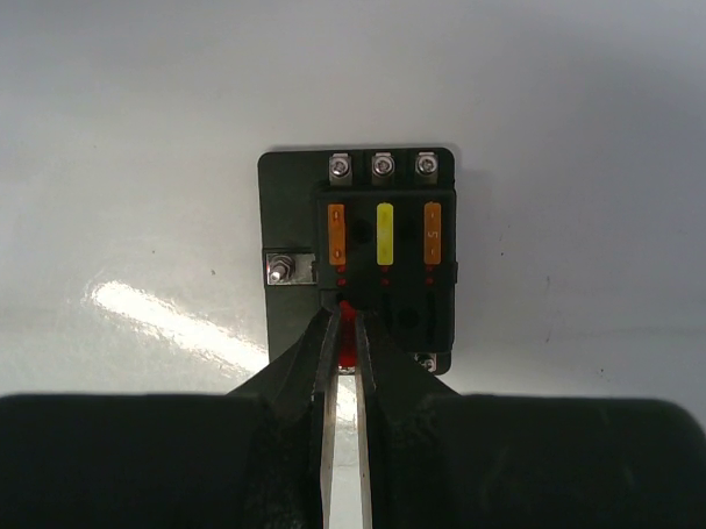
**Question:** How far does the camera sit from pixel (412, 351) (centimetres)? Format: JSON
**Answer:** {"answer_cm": 15.9}

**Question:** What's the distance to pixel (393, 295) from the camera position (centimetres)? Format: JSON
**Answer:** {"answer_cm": 15.5}

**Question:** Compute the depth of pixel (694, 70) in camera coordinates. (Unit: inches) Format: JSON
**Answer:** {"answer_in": 6.1}

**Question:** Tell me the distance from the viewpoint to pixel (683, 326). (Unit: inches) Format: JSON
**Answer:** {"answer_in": 6.7}

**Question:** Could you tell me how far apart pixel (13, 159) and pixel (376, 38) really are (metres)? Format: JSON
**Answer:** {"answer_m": 0.146}

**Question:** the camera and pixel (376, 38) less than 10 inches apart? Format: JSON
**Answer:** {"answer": true}

